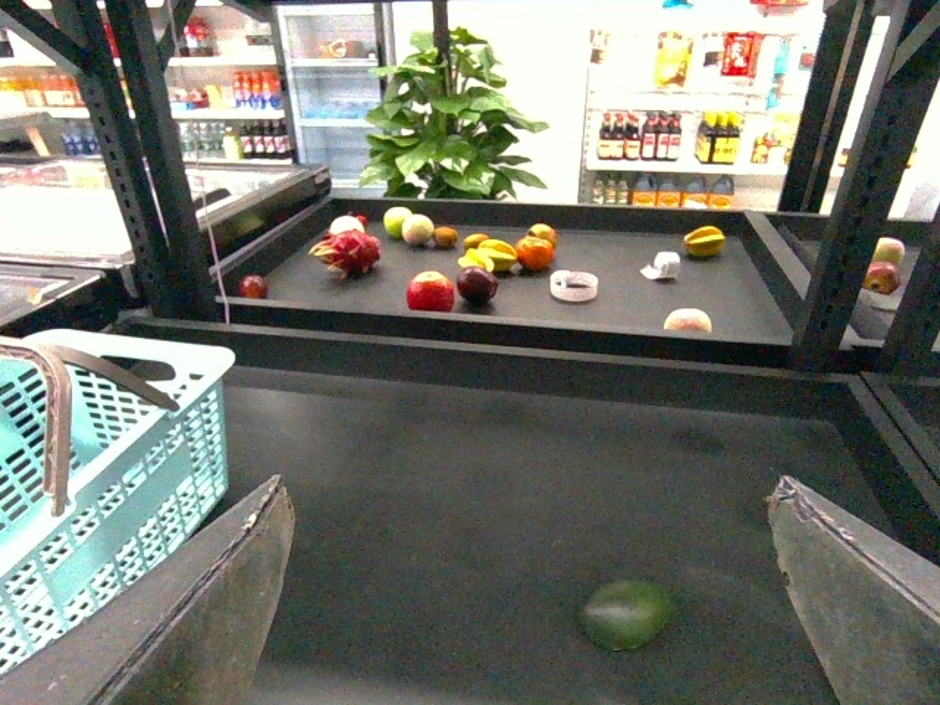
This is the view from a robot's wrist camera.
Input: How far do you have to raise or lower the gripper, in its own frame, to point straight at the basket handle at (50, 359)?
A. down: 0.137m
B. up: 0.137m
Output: A
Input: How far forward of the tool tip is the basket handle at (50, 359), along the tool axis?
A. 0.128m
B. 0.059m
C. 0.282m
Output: C
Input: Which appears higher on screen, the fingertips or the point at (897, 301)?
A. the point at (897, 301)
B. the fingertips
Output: A
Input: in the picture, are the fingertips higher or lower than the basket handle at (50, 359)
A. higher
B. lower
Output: B
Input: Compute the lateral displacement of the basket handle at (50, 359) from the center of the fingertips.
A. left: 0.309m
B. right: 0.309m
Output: A
